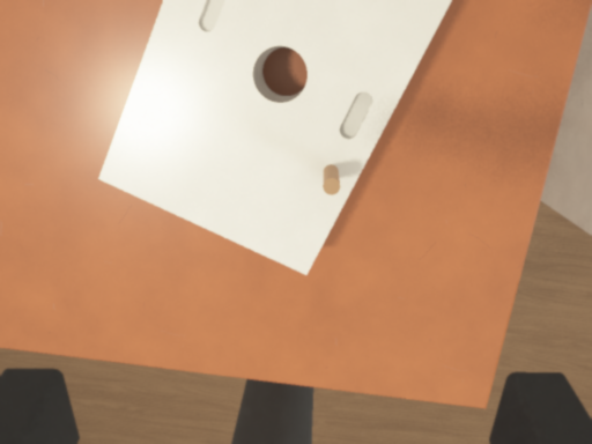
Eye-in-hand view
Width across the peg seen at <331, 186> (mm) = 9
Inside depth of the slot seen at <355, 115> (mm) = 6
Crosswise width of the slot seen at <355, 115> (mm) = 10
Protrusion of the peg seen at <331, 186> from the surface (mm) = 34
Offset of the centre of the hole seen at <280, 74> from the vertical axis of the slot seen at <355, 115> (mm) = 45
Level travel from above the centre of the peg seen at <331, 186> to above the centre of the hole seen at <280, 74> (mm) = 59
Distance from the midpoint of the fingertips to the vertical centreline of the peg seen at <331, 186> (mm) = 11
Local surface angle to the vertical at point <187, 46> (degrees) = 90
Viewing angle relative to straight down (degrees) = 18
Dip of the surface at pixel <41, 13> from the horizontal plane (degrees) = 0
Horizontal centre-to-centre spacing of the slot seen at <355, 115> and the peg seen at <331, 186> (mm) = 33
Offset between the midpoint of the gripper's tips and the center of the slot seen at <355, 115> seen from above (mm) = 36
